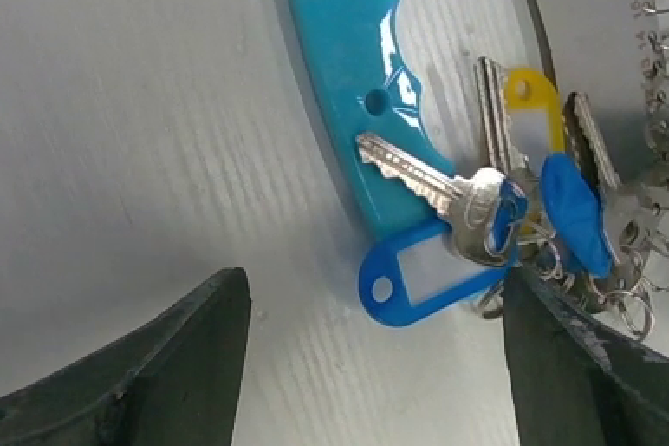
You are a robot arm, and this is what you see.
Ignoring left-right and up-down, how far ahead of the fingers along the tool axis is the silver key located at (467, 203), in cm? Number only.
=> 2.8
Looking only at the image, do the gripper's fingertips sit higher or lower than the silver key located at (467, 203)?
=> Lower
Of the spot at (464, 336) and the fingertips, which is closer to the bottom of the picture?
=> The spot at (464, 336)
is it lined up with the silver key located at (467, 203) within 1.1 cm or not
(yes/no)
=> No
